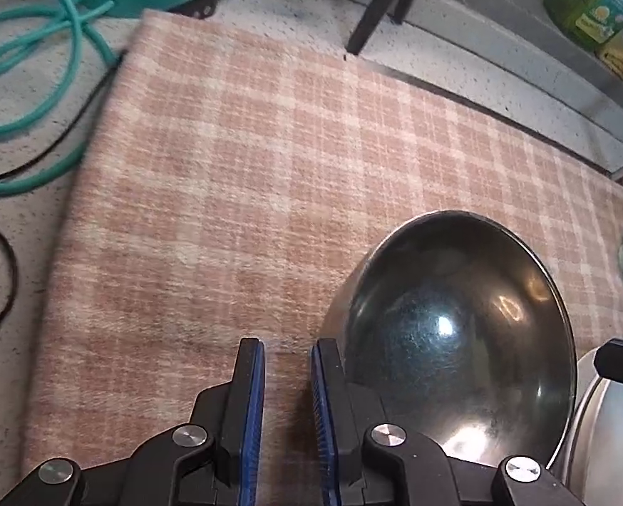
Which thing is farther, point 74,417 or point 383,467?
point 74,417

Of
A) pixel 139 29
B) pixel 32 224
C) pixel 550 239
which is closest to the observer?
pixel 32 224

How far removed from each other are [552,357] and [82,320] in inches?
9.29

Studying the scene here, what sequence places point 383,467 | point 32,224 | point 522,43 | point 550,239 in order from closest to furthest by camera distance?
point 383,467 < point 32,224 < point 550,239 < point 522,43

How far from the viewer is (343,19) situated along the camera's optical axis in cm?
39.4

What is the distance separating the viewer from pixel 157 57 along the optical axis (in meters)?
0.25

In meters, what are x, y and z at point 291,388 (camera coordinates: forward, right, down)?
(0.215, -0.010, 0.069)

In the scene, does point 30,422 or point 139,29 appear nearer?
point 30,422

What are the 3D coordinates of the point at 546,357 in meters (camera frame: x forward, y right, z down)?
(0.204, 0.124, 0.056)

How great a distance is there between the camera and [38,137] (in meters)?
0.24

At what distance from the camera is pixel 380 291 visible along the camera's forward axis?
189mm

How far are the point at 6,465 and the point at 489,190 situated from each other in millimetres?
374

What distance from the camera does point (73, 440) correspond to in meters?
0.17

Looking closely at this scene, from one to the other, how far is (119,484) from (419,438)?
5.7 centimetres

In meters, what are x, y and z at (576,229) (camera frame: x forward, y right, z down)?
(0.360, 0.251, -0.020)

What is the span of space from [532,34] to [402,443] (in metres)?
0.54

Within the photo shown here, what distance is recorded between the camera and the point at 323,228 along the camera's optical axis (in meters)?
0.25

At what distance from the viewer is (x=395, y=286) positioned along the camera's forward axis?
193 mm

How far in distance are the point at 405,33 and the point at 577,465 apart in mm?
432

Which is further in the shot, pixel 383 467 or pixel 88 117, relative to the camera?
pixel 88 117

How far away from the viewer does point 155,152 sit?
230 millimetres

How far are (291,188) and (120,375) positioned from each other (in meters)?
0.14

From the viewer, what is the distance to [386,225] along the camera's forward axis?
0.27 metres
